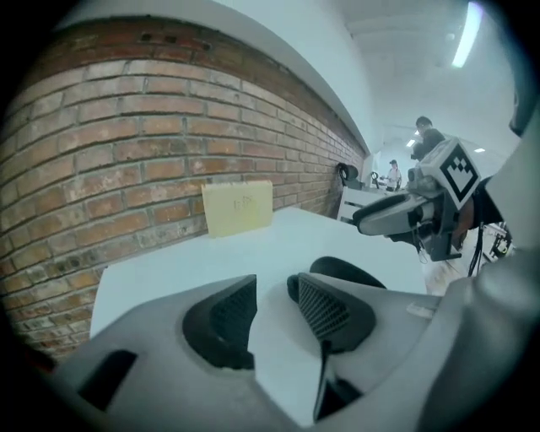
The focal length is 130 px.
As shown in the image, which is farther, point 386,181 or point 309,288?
point 386,181

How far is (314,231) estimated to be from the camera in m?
0.454

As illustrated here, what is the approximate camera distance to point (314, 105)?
637mm

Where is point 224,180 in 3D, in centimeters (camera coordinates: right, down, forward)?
(-16.3, -11.4, 40.7)

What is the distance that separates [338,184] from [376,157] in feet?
7.269

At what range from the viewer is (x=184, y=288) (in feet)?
0.669

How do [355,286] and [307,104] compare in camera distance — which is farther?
[307,104]

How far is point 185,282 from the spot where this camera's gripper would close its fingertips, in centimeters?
24.1

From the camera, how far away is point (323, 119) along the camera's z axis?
0.747 meters

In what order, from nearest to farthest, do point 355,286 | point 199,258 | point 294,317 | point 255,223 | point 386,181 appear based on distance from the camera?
point 355,286
point 294,317
point 199,258
point 255,223
point 386,181

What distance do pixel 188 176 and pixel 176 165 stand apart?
0.046 m

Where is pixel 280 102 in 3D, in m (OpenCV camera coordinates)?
(0.033, -0.502, 0.466)

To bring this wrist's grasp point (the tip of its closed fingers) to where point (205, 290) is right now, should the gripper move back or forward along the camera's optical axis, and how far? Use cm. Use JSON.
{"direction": "back", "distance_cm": 3.4}

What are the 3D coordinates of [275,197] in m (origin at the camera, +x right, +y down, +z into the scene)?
(0.011, -0.077, 0.610)

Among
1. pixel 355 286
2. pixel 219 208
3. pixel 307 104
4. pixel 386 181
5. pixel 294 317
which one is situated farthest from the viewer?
pixel 386 181

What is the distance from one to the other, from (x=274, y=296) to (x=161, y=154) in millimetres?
430

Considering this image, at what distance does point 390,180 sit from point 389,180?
0.024 metres

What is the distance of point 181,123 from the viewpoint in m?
0.261

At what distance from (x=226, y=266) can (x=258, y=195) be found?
23.7 centimetres

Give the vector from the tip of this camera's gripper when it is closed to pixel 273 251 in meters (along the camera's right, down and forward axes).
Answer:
(-0.006, 0.050, 0.235)

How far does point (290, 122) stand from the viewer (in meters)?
0.545

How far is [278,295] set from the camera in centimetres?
21.7

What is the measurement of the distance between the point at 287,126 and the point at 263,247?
555 mm

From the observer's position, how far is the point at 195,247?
1.080 feet

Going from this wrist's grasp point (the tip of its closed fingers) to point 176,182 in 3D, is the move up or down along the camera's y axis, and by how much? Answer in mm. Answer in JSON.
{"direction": "up", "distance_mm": 141}

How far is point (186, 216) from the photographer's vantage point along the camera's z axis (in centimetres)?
34.6

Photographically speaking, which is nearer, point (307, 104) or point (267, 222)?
point (267, 222)
